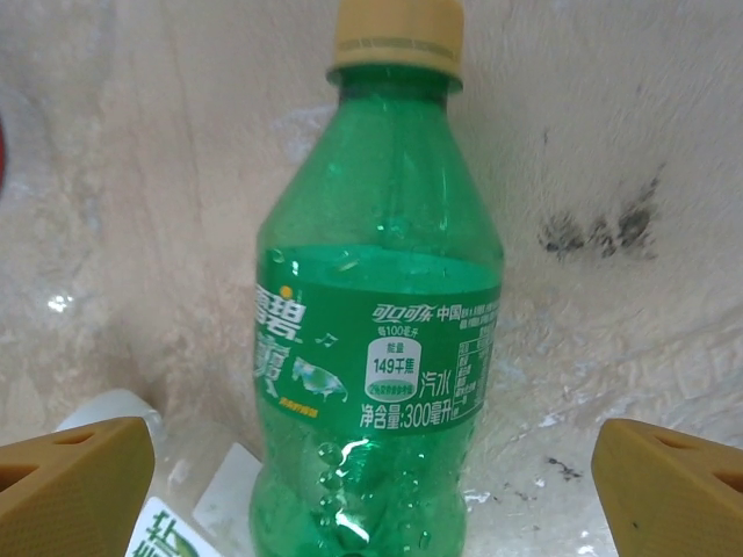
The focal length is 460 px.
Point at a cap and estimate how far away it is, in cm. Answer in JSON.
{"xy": [377, 31], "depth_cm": 9.7}
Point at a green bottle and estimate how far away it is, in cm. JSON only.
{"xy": [380, 252], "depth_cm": 9.2}
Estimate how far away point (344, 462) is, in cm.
9.9
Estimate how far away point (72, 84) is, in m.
0.19
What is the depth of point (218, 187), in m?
0.17
